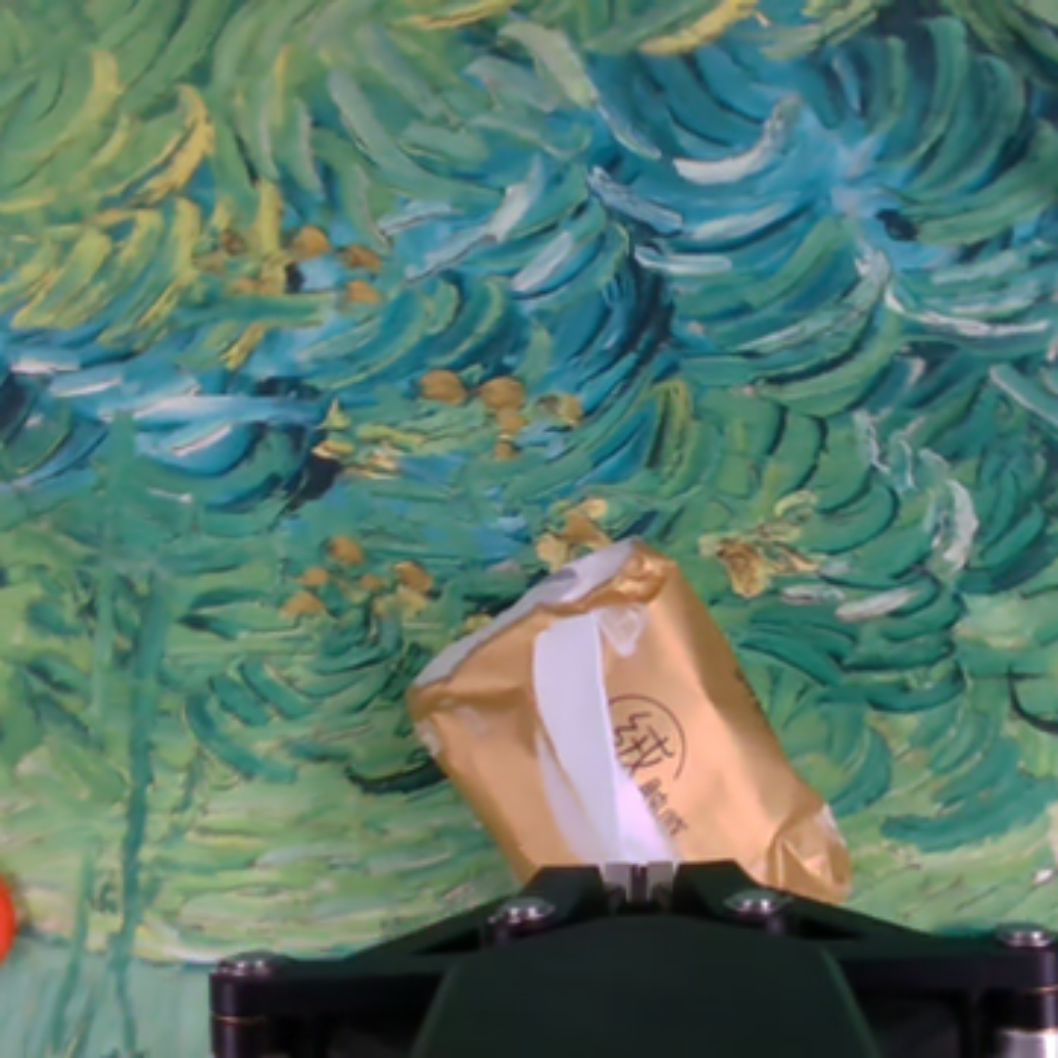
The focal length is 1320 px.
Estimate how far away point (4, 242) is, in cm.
45.1
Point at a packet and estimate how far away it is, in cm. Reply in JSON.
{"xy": [589, 718], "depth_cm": 36.3}
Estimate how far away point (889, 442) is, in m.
0.466
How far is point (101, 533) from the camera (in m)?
0.451
